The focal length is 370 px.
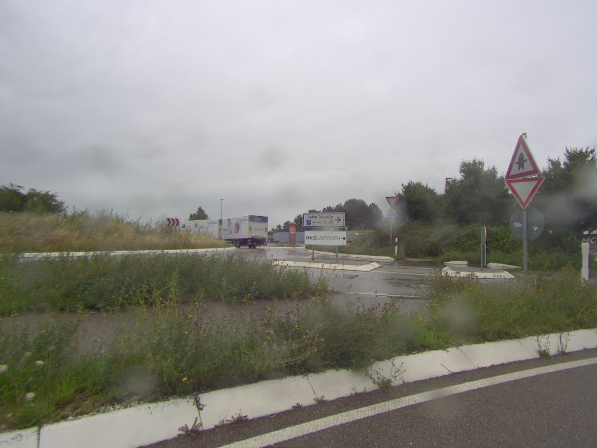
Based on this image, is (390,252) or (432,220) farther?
(432,220)

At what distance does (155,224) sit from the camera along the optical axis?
24.3 metres

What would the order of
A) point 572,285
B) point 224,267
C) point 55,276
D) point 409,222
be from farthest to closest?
point 409,222 → point 224,267 → point 572,285 → point 55,276

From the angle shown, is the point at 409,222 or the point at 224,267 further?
the point at 409,222

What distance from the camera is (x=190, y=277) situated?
6.54 metres

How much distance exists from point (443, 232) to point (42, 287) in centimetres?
2521

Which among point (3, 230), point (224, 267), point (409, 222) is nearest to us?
point (224, 267)

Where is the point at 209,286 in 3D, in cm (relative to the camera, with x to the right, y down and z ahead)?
(-166, 112, 676)

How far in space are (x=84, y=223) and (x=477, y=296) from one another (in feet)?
78.4

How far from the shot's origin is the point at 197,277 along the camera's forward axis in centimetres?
675

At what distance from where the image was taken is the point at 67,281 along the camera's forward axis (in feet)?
18.1

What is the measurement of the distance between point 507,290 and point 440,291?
1.25m

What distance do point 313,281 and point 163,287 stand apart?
320 centimetres

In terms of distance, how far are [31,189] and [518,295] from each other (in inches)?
1570

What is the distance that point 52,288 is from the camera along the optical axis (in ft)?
18.0

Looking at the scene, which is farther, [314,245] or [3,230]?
[314,245]

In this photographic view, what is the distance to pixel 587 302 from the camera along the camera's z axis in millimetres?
5930

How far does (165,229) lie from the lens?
25.2m

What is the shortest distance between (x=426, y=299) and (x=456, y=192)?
21.7m

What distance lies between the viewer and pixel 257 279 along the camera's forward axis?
698 cm

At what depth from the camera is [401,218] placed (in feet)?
116

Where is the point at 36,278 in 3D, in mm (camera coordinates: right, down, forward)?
(-4279, 858, 5778)

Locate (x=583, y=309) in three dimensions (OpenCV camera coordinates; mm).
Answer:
(4333, 1249, 5837)
